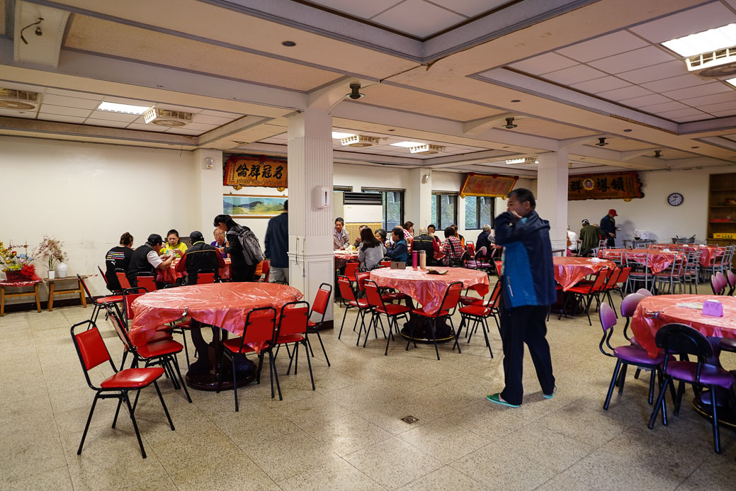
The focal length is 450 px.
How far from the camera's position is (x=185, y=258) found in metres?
5.72

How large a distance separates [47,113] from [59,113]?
0.57ft

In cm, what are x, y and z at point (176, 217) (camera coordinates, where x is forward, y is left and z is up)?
(888, 389, 57)

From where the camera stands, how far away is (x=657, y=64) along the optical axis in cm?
491

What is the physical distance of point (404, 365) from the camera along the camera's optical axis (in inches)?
181

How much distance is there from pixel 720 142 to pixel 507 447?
10.0 meters

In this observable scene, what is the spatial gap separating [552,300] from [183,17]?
3.47 meters

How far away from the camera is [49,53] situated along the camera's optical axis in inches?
147

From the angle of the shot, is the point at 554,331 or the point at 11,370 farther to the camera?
the point at 554,331

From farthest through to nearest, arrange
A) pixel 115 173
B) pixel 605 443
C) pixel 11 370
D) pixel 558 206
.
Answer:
pixel 558 206, pixel 115 173, pixel 11 370, pixel 605 443

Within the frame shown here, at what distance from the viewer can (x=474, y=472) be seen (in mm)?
2691

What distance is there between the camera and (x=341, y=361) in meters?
4.69

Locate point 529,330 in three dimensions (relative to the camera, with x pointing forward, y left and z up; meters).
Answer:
(3.64, -1.28, -0.68)

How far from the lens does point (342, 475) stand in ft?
8.61

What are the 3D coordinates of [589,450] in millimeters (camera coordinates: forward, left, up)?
(2971, -1423, -1320)

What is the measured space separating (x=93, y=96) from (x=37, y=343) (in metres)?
3.11

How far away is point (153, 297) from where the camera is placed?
3.84 m

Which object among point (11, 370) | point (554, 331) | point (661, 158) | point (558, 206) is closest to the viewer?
point (11, 370)

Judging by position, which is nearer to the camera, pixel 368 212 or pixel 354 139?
pixel 354 139

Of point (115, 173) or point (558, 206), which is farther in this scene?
point (558, 206)

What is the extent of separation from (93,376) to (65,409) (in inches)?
32.1

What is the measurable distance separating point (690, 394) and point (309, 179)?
447cm

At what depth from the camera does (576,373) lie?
14.5ft
